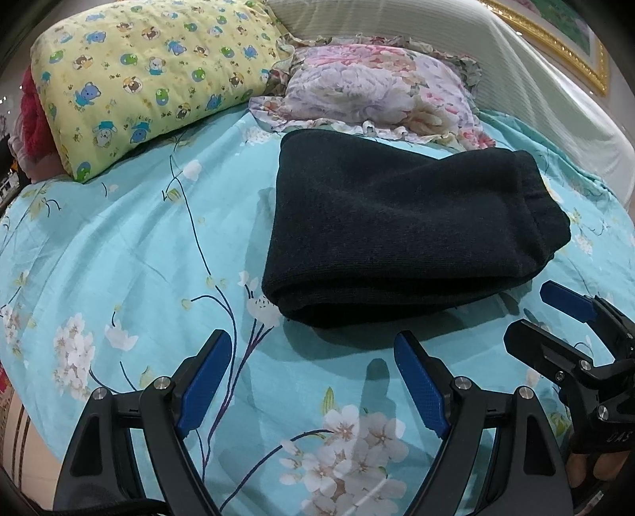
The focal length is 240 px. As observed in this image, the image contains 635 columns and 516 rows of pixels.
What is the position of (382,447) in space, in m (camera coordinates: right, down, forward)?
(0.036, 0.091, 0.095)

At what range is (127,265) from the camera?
0.158 meters

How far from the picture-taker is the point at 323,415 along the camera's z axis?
0.352 ft

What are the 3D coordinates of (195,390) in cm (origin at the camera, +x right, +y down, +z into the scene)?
(-4.1, 4.4, 7.2)

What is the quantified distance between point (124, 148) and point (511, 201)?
0.430 metres

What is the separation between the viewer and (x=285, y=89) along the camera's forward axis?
0.381 metres

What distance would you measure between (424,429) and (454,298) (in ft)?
0.244

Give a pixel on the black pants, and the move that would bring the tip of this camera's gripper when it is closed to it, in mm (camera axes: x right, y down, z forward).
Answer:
[401, 226], offset (42, -54, -22)

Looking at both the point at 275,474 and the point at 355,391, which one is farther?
the point at 355,391

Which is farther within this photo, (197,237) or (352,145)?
(197,237)

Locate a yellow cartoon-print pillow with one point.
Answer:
(146, 79)

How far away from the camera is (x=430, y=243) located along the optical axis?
0.106 metres

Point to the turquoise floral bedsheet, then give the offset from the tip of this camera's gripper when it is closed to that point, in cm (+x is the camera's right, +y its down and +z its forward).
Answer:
(131,254), offset (-15.0, -4.5, 3.4)

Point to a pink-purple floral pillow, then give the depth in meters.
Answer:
(377, 91), 0.329 meters

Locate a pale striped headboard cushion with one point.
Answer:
(495, 59)

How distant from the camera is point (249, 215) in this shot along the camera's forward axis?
0.211m

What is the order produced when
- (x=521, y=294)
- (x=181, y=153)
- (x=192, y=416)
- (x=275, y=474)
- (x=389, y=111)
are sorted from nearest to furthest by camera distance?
1. (x=192, y=416)
2. (x=275, y=474)
3. (x=521, y=294)
4. (x=181, y=153)
5. (x=389, y=111)

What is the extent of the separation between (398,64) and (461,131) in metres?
0.175

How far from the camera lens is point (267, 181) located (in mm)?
248

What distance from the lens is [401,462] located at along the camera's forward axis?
88mm

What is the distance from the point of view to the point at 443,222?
11.6 centimetres

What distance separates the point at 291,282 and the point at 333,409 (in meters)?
0.069
